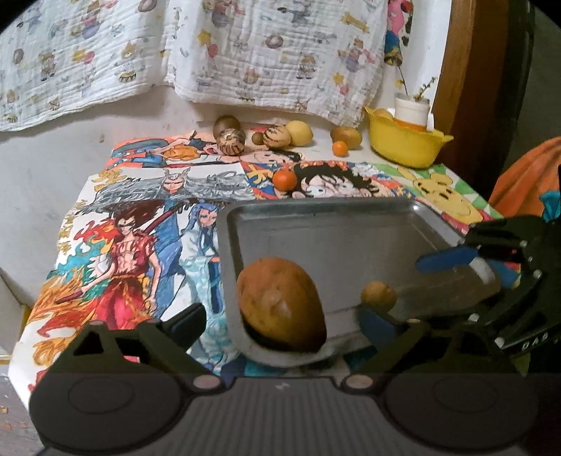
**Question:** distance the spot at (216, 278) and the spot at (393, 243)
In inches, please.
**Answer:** 8 in

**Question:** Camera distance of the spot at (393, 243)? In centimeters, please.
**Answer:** 29 cm

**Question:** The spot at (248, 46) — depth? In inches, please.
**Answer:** 15 in

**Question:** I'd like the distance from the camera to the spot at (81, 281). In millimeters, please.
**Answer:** 192 mm

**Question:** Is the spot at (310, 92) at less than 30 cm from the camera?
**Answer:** No

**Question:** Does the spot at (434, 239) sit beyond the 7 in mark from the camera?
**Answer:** Yes

